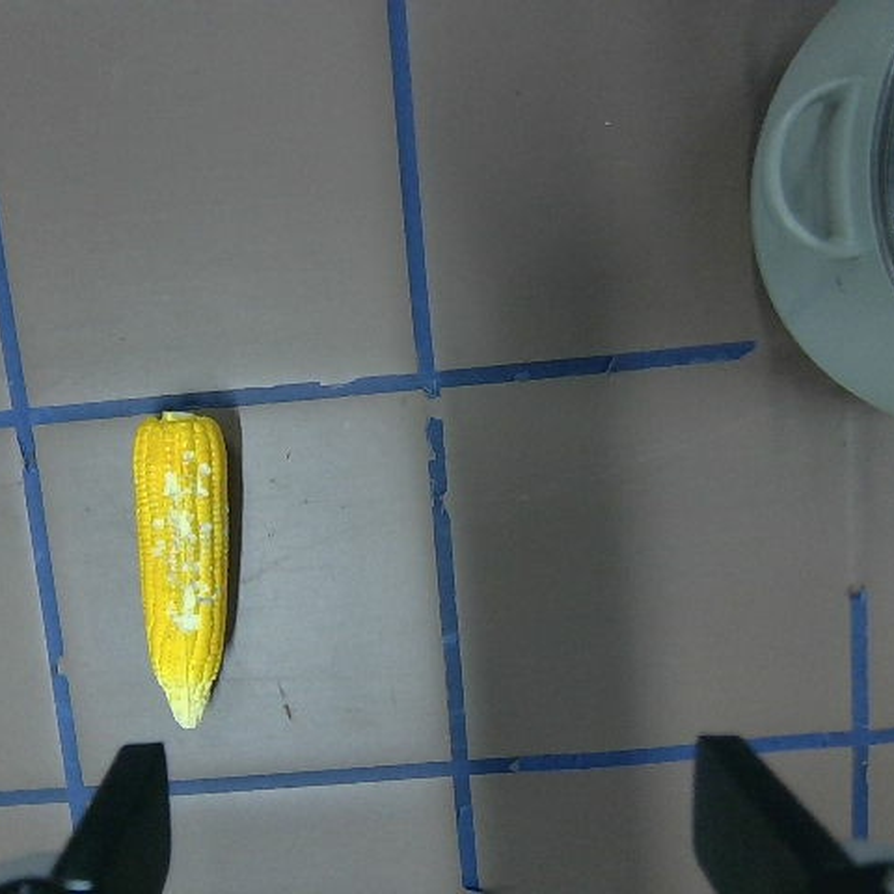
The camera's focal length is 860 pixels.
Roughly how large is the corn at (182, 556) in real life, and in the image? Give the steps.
Physical span ≈ 18.4 cm
Edges: (178, 414), (188, 726)
Span in pixels = √((188 − 178)² + (726 − 414)²) = 312 px
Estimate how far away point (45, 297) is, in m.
0.492
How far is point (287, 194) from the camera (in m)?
0.480
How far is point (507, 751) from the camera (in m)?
0.524
